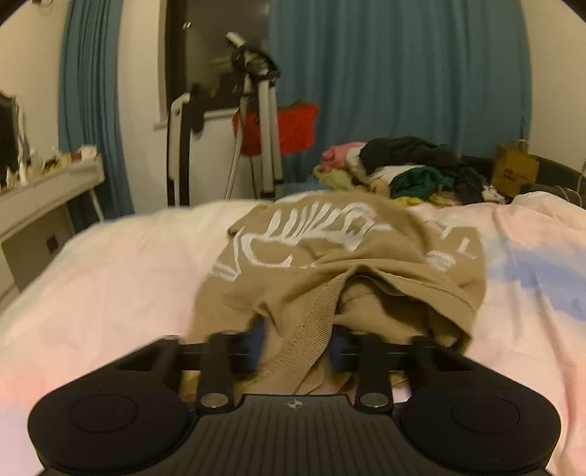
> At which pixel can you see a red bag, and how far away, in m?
x=289, y=128, 1.009 m
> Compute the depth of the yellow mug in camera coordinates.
I don't see the yellow mug anywhere in the frame.
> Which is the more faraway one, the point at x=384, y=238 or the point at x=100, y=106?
the point at x=100, y=106
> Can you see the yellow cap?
no
